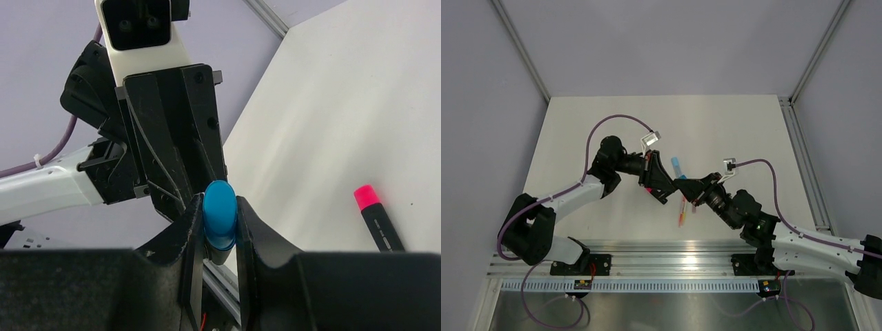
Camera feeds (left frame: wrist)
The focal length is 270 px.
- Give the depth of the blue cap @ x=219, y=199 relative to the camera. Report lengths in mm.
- 121 mm
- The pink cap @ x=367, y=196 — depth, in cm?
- 35.0 cm
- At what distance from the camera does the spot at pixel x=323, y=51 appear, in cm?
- 62.7 cm
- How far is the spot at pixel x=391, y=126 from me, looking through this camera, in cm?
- 39.0 cm
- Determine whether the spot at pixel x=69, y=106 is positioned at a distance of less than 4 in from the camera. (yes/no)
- no
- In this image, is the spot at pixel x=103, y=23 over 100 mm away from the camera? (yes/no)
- yes
